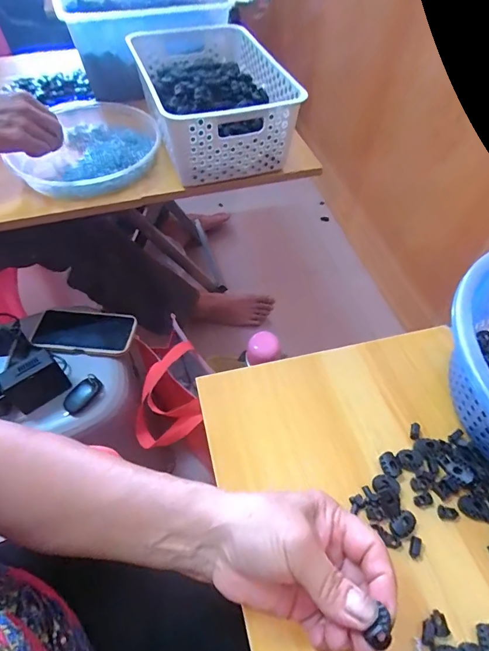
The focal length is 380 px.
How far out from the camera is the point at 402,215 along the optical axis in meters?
1.045

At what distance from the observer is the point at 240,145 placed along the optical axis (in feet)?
1.746

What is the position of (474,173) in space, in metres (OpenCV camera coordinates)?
(0.540, -0.356, 0.894)

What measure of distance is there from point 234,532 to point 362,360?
23.0cm

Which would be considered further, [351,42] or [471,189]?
[351,42]

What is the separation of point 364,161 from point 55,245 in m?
0.781

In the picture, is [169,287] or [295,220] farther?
[295,220]

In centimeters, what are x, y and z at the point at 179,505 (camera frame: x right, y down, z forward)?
(-4.2, 11.7, 24.7)

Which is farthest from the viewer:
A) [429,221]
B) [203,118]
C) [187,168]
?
[429,221]

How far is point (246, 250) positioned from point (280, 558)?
120.7cm

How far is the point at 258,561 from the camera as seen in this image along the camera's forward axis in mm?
222

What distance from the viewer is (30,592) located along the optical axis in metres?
0.303

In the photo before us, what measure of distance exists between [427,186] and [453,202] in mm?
75

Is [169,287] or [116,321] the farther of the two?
[169,287]

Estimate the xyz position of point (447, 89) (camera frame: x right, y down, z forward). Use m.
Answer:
(0.430, -0.501, 0.807)

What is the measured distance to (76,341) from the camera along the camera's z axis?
0.638 metres

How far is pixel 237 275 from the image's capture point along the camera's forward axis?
139.3cm

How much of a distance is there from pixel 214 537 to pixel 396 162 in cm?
99.1

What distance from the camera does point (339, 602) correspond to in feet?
0.682

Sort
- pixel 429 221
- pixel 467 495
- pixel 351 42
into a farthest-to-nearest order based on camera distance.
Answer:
pixel 351 42, pixel 429 221, pixel 467 495

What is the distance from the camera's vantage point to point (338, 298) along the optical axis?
1439 millimetres

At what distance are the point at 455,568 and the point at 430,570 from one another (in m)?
0.022

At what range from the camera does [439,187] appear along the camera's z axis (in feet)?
3.114
